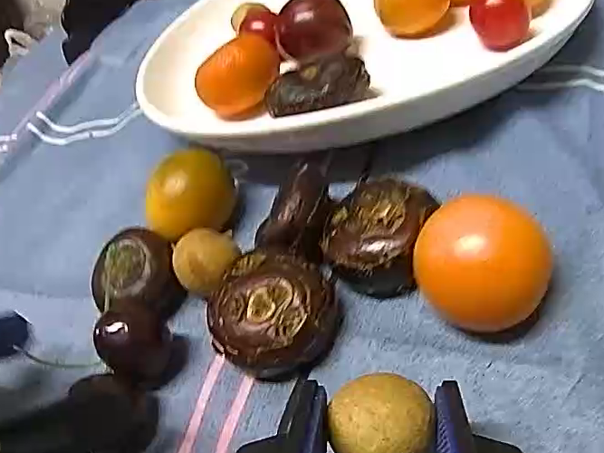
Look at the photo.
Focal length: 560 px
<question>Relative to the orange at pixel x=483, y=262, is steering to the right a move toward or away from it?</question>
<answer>Toward.</answer>
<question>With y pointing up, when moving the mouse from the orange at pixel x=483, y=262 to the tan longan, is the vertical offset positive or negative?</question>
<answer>Negative.</answer>
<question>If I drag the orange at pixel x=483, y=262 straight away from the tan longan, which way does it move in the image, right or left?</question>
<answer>Right.</answer>
